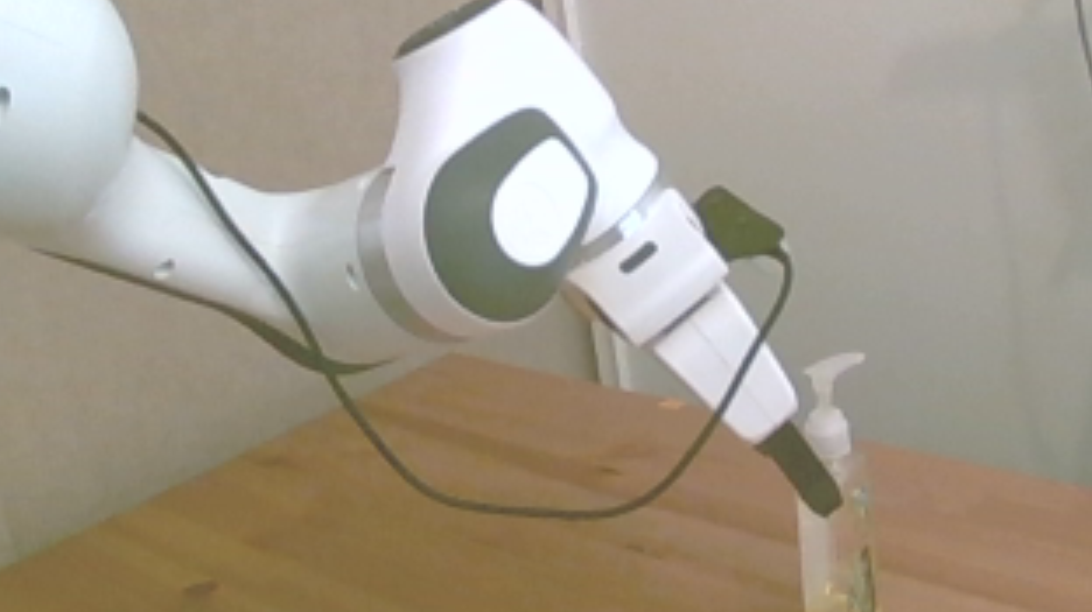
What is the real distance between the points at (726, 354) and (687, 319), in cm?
2.6
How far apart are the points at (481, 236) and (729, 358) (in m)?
0.149
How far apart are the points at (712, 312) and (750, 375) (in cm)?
3.8
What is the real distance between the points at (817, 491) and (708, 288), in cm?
16.3
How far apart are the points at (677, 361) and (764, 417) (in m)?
0.056
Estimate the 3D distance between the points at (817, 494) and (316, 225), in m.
0.319
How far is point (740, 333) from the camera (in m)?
0.690
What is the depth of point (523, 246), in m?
0.634
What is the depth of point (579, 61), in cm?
71.0
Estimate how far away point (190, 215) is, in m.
0.644
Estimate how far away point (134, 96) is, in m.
0.527
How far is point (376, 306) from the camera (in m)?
0.654
